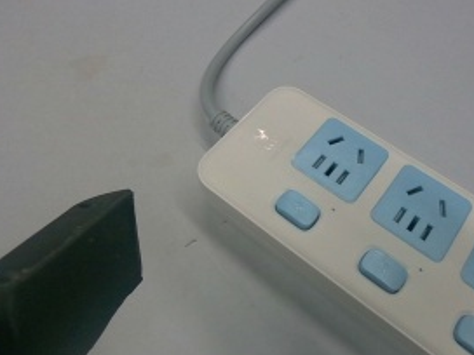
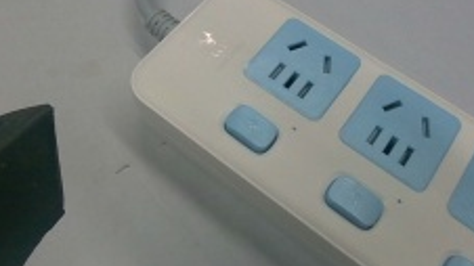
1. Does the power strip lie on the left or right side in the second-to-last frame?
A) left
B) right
B
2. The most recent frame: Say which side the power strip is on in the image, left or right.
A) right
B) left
A
